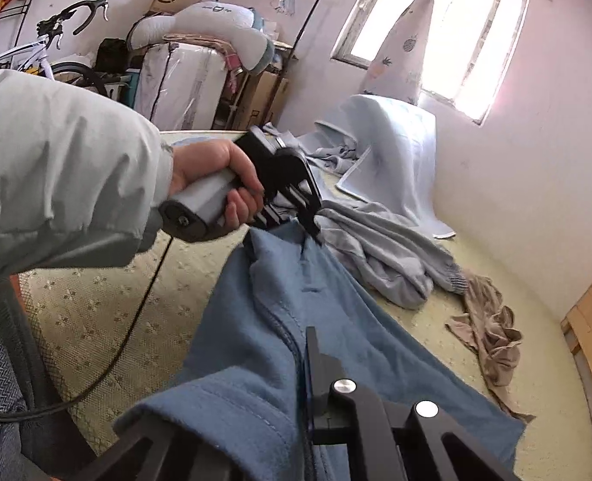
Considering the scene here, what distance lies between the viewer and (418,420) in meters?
0.06

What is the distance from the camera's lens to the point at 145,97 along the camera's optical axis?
973mm

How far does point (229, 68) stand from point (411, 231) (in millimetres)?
1099

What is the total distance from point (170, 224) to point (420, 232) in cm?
53.7

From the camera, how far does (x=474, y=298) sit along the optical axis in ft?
1.72

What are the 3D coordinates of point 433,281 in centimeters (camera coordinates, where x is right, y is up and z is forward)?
(31.7, -8.8, 55.1)

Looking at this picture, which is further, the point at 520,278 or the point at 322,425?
the point at 520,278

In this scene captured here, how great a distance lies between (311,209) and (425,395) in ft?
0.94

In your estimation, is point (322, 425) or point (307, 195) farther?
point (307, 195)

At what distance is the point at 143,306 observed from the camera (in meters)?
0.26

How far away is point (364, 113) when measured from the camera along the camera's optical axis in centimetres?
105.5

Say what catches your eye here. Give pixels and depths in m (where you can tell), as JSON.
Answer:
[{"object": "pale blue blanket", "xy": [392, 148], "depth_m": 0.954}, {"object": "sleeve", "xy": [41, 173]}, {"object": "bicycle", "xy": [46, 62]}, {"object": "beige garment", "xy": [491, 338], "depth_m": 0.412}, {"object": "blue garment", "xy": [344, 346]}]

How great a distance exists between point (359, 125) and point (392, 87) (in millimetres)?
365

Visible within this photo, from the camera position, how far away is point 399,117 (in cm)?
99.2

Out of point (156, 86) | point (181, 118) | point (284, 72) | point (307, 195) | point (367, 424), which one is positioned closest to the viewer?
point (367, 424)

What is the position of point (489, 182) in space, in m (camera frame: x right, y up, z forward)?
(1.001, 0.327, 1.088)

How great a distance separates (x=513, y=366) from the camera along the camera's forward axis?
322 millimetres

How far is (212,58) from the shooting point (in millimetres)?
960
